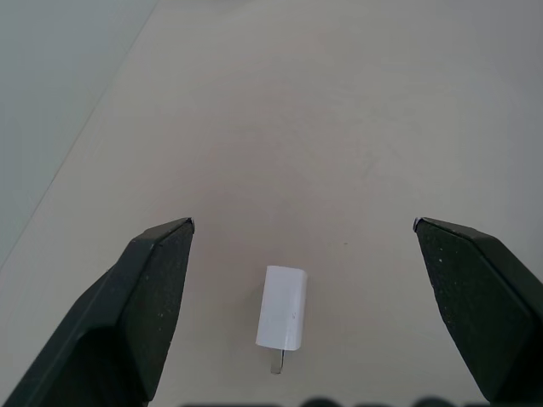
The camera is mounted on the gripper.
Estimate the camera's range to the spot at pixel column 514, row 261. (in millimeters) 69 mm.
Estimate the distance between the camera and the spot at pixel column 22, row 244. (in millimeters) 297 mm.
Work out how far the spot at pixel column 286, row 123 is from the camera's viewpoint. (in millimeters) 264 mm.
camera to the spot at pixel column 492, row 356 distance pls
(in millimeters) 68 mm.
Estimate, in the real 3D scene, the distance from the spot at pixel column 136, row 255 to the spot at pixel column 514, row 261. (in millimeters) 79 mm.
From the camera's viewpoint, is the spot at pixel column 441, row 221 closer in than the spot at pixel column 136, row 255? No.
